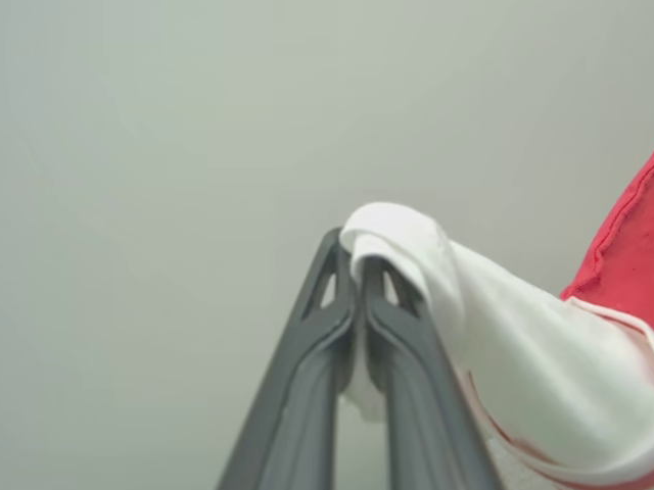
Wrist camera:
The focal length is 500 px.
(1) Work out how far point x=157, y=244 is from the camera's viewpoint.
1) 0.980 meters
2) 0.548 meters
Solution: 2) 0.548 meters
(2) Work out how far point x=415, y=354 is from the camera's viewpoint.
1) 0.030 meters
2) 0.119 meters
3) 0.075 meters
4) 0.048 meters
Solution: 3) 0.075 meters
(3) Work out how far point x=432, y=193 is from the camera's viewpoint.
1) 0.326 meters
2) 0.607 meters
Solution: 2) 0.607 meters
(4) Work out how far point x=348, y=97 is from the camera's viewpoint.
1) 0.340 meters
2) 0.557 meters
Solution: 2) 0.557 meters
